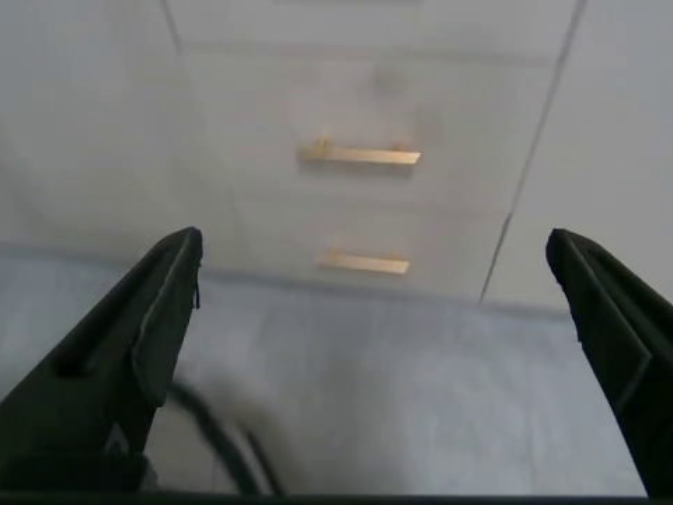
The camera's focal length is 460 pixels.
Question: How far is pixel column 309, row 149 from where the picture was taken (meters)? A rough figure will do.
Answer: approx. 0.59 meters

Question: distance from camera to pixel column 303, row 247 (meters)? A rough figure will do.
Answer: approx. 0.78 meters

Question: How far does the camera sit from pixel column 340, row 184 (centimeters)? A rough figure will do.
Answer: approx. 64 centimeters

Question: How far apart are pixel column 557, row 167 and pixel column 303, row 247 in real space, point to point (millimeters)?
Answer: approx. 404 millimeters

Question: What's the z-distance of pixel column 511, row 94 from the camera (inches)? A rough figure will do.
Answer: approx. 19 inches

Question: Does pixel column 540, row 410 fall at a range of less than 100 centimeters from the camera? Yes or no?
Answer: yes

